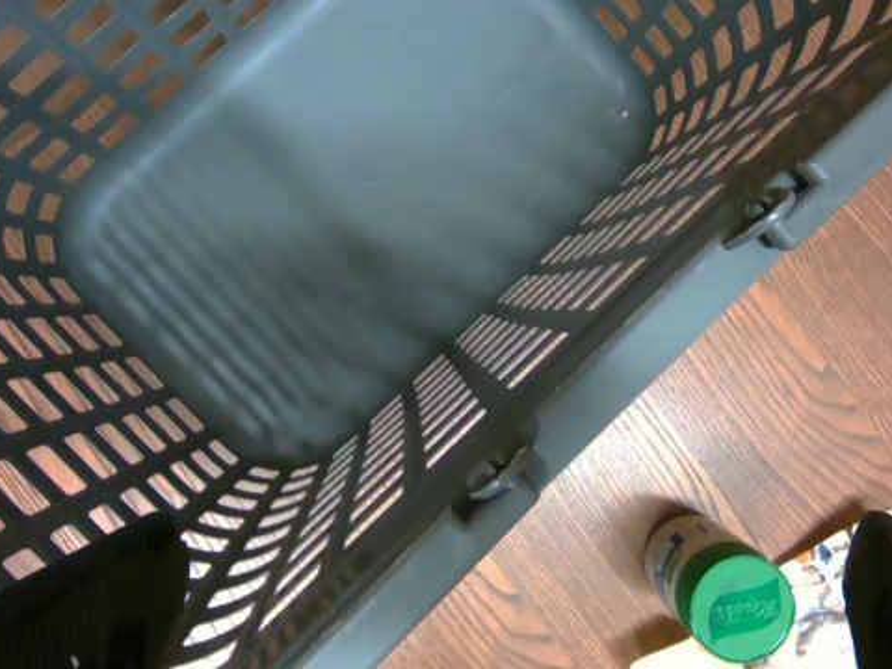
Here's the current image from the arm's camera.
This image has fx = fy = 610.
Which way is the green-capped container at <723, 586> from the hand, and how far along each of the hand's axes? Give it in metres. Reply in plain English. Should be 0.143 metres to the right, 0.218 metres down and 0.184 metres forward.
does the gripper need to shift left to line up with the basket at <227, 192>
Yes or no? yes
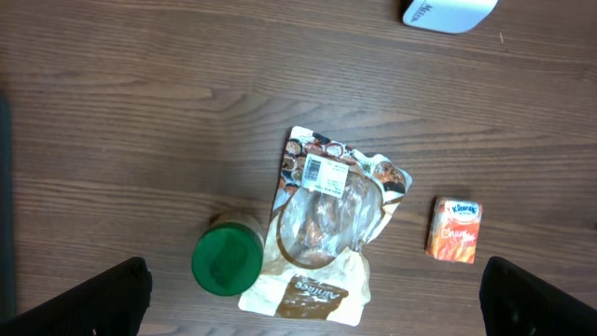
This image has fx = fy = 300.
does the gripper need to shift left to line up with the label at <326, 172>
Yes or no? no
